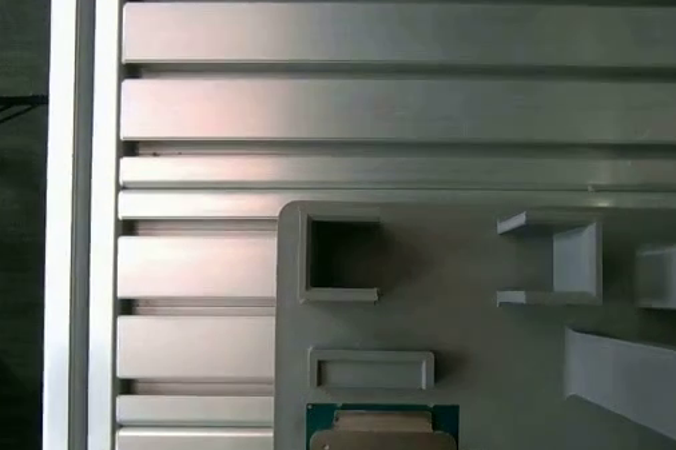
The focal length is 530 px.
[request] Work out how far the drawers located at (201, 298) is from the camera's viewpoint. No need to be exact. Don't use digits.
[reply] Drawers not visible.
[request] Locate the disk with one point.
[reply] No disk visible.
